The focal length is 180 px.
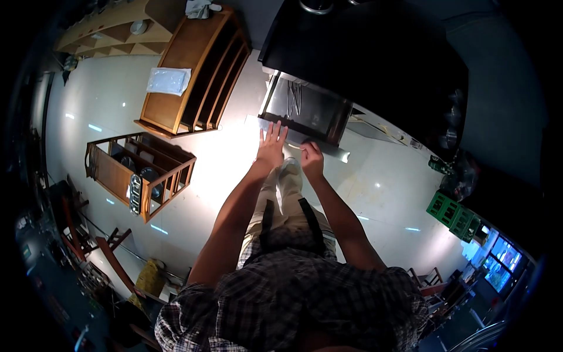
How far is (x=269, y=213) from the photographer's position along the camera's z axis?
57.3 centimetres

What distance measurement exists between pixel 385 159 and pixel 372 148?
0.197m

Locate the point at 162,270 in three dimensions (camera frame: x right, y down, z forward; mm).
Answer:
(-1466, 1245, 1592)

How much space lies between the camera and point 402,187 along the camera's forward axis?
1587mm

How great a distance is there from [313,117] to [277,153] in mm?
269

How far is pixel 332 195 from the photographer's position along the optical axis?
0.499 metres

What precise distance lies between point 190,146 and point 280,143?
1.094 meters

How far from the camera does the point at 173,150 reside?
4.176ft

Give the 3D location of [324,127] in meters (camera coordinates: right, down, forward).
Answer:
(0.182, -0.177, 0.721)

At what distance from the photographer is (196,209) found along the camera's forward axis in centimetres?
148.1

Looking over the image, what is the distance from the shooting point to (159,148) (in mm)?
1237

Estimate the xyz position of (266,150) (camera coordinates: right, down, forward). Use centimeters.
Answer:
(-4.5, -5.9, 54.7)

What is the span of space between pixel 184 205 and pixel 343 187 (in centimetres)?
142.6

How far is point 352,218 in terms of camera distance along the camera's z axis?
0.435 metres

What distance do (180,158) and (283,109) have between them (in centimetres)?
95.0

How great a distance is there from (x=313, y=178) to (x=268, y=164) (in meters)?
0.141

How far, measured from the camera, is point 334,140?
0.724 metres

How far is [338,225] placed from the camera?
430mm
